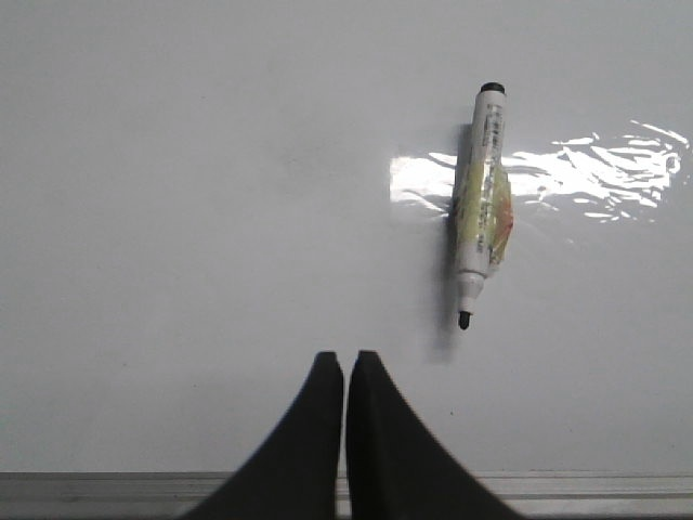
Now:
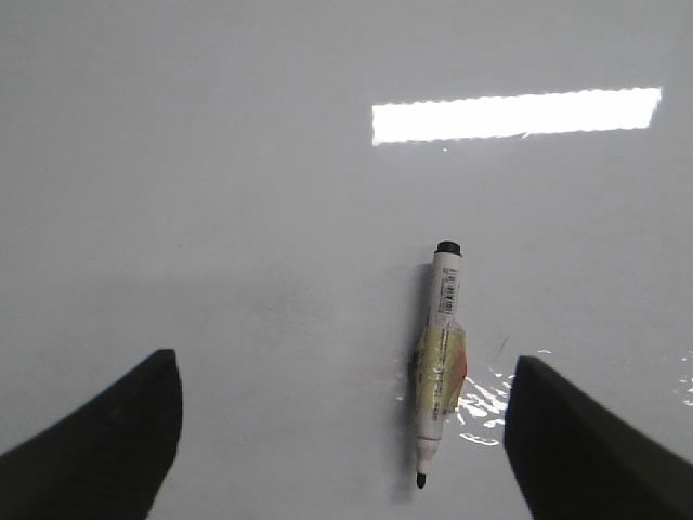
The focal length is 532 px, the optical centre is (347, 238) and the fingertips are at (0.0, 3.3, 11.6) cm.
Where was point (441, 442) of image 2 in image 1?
[486, 284]
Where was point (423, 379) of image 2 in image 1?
[465, 214]
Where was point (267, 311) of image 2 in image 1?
[293, 163]
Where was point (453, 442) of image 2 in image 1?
[497, 302]
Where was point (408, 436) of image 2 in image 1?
[448, 288]
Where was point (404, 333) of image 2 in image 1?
[442, 188]
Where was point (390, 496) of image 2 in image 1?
[426, 354]
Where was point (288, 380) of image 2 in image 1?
[313, 230]
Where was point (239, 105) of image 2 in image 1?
out of view
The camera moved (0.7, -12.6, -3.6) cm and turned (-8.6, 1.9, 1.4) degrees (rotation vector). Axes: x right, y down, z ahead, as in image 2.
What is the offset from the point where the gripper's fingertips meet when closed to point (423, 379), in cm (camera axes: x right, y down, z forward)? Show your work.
In image 1: (465, 214)
Lens distortion: small
With the camera's turn undone = (465, 214) rotated by (8.6, -1.9, -1.4) degrees = (447, 131)
Parallax in y = 131 - 379 = -248 px
Pixels from centre = 131 - 238 = -107 px
Depth = (focal length × move down - pixels from centre × move ahead) / parallax = (532 × (-12.6) - (-107) × (-3.6)) / (-248) = (-6703.2 - 385.2) / (-248) = -7088.4 / (-248) = 28.6 cm
Right of the camera = (x - centre x) × depth / focal length = (423 - 347) × 28.6 / 532 = 4.1 cm
Down from the camera = (y - centre y) × depth / focal length = (379 - 238) × 28.6 / 532 = 7.6 cm
From the fingertips = (right, down, depth) - fingertips = (4.1, 7.6, 28.6) - (0.0, 3.3, 11.6) = (4.1, 4.3, 17.0) cm
Between the fingers? no
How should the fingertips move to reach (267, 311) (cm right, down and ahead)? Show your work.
In image 1: (293, 163)
Lens distortion: small
With the camera's turn undone = (293, 163) rotated by (8.6, -1.9, -1.4) degrees = (270, 80)
Parallax in y = 80 - 311 = -231 px
Pixels from centre = 80 - 238 = -158 px
Depth = (focal length × move down - pixels from centre × move ahead) / parallax = (532 × (-12.6) - (-158) × (-3.6)) / (-231) = (-6703.2 - 568.8) / (-231) = -7272 / (-231) = 31.5 cm
Right of the camera = (x - centre x) × depth / focal length = (267 - 347) × 31.5 / 532 = -4.7 cm
Down from the camera = (y - centre y) × depth / focal length = (311 - 238) × 31.5 / 532 = 4.3 cm
From the fingertips = (right, down, depth) - fingertips = (-4.7, 4.3, 31.5) - (0.0, 3.3, 11.6) = (-4.7, 1.0, 19.9) cm
Between the fingers? no
